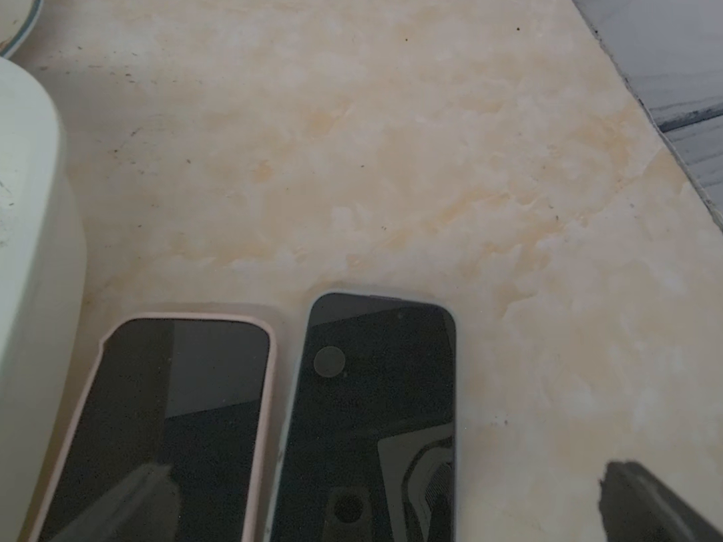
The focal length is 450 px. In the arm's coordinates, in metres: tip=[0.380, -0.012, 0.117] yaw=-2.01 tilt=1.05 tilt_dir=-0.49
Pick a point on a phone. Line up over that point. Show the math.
Phone: at (361, 524)
Going straight down, the gripper lands at: (373, 493)
Offset right in the image ≈ -0.004 m
Offset up in the image ≈ -0.010 m
Image right, in the arm's axes = (cos(yaw), sin(yaw)) = (cos(-2.01), sin(-2.01)) = (-0.425, -0.905)
Image up, in the arm's axes = (-sin(yaw), cos(yaw)) = (0.905, -0.425)
Move = offset right · image right + offset up · image up = -0.004 · (-0.425, -0.905) + (-0.010) · (0.905, -0.425) = (-0.007, 0.008) m
New position = tip + move = (0.380, -0.012) + (-0.007, 0.008) = (0.373, -0.004) m
Distance to move = √((-0.007)² + 0.008²) = 0.011 m
Lined up before moving (within 0.02 m)? 0.011 < 0.02, so yes
